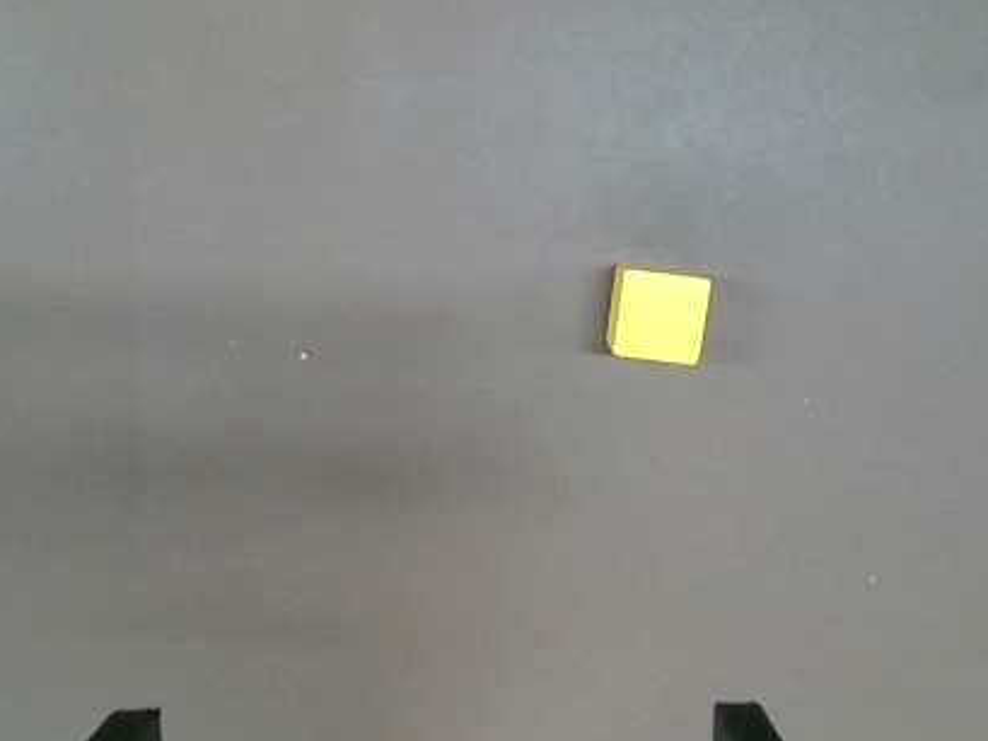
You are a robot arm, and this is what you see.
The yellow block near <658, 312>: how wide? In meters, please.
It's about 0.053 m across.
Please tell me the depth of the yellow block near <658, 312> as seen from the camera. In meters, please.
0.530 m.
